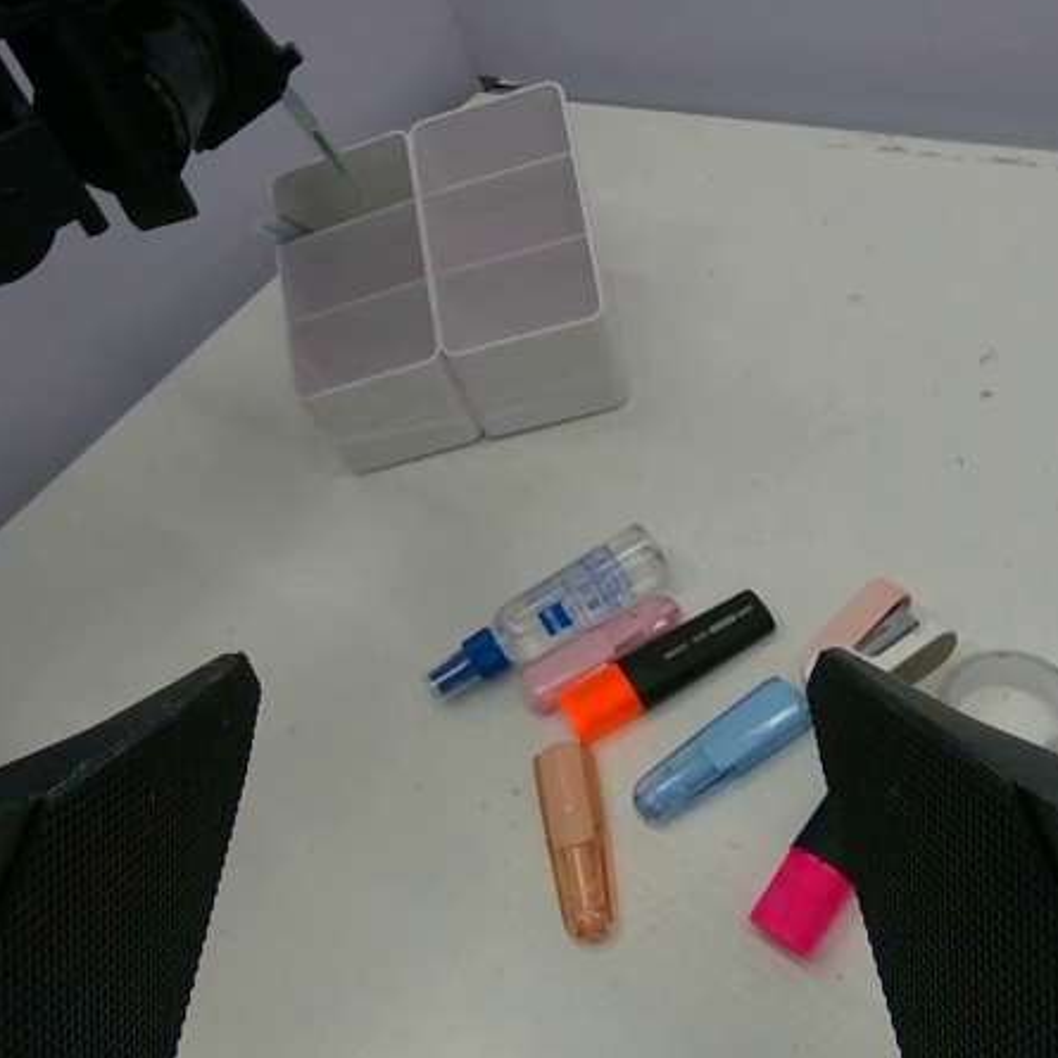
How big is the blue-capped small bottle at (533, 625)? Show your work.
Real size ≈ 12.9 cm
Opposite edges: (434, 688), (660, 547)
Apparent size = √((660 - 434)² + (688 - 547)²) = 266 px
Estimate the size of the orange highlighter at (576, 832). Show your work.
Real size ≈ 8.3 cm
Opposite edges: (560, 745), (596, 939)
Apparent size = √((596 - 560)² + (939 - 745)²) = 197 px
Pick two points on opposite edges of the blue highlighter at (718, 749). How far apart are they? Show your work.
Real size ≈ 2.4 cm
Opposite edges: (702, 728), (738, 775)
Apparent size = √((738 - 702)² + (775 - 728)²) = 59 px
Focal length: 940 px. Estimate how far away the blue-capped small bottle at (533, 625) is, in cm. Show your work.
Distance from the camera = focal length · real size / apparent size = 940 · 12.9 / 266 = 45.6 cm
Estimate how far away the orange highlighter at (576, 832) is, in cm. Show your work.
Distance from the camera = focal length · real size / apparent size = 940 · 8.3 / 197 = 39.6 cm
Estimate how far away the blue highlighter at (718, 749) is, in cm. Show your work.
Distance from the camera = focal length · real size / apparent size = 940 · 2.4 / 59 = 38.2 cm
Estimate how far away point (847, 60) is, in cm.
66.2
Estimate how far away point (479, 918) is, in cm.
39.6
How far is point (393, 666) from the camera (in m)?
0.494
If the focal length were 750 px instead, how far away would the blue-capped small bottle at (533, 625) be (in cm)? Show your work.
Distance from the camera = focal length · real size / apparent size = 750 · 12.9 / 266 = 36.4 cm
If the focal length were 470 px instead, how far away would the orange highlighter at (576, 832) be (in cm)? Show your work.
Distance from the camera = focal length · real size / apparent size = 470 · 8.3 / 197 = 19.8 cm
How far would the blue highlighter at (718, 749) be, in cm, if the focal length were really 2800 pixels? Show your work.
Distance from the camera = focal length · real size / apparent size = 2800 · 2.4 / 59 = 113.9 cm
